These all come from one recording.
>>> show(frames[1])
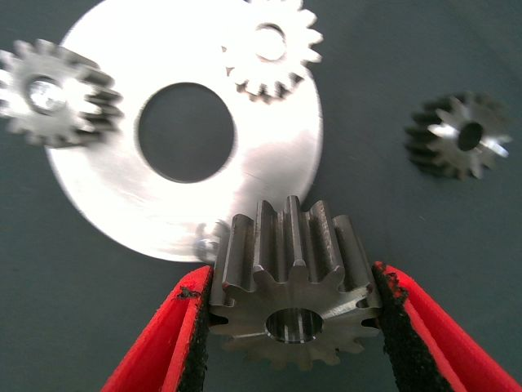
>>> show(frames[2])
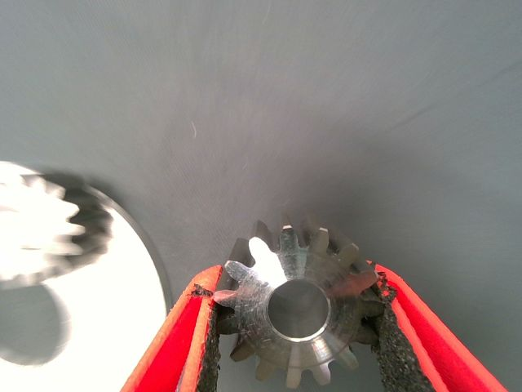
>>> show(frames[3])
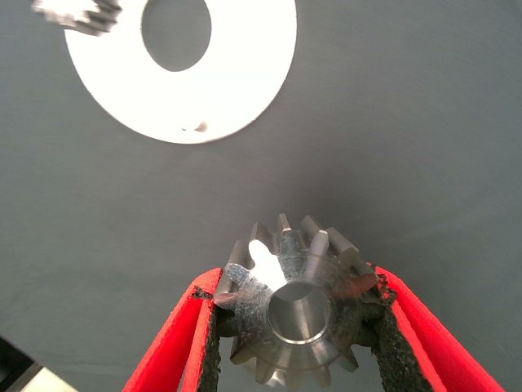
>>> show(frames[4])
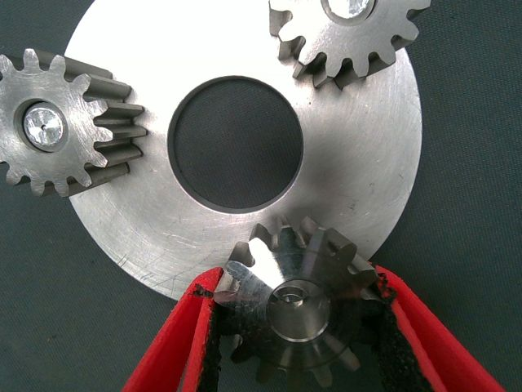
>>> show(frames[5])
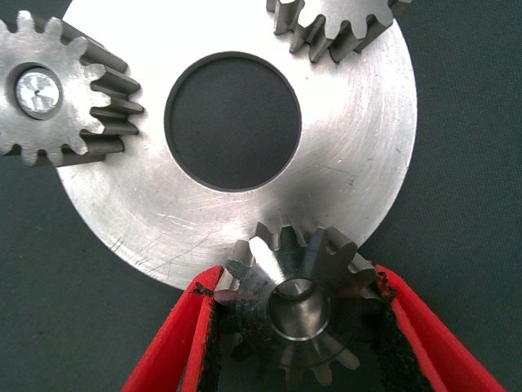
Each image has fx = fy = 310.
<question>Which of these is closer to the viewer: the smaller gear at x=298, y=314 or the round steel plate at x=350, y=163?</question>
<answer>smaller gear</answer>
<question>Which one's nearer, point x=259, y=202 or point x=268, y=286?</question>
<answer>point x=268, y=286</answer>
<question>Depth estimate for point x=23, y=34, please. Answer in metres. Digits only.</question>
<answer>0.086</answer>
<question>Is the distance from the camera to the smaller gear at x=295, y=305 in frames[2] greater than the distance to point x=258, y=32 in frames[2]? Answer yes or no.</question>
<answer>no</answer>
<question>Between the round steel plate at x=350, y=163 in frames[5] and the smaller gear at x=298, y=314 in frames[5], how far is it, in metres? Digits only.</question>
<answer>0.064</answer>
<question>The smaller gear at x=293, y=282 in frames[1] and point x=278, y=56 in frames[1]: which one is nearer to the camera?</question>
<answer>smaller gear at x=293, y=282 in frames[1]</answer>
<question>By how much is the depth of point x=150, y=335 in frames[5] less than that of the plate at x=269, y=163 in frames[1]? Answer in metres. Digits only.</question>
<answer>0.029</answer>
